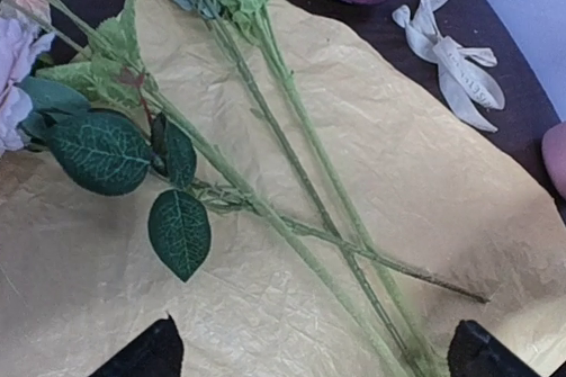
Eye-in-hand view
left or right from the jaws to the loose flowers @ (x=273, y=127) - left
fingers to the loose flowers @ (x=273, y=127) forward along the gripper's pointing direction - 19.7 centimeters
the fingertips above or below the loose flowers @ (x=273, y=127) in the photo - below
